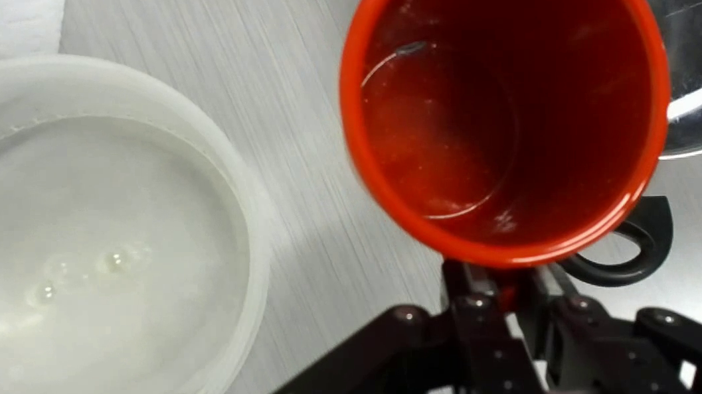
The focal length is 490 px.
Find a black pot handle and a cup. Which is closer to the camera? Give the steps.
Black pot handle: at (644, 227), depth ≈ 27.8 cm
Cup: at (505, 78), depth ≈ 20.3 cm
Depths: 20.3 < 27.8
Answer: cup
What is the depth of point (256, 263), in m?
0.31
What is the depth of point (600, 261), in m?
0.38
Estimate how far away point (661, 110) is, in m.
0.13
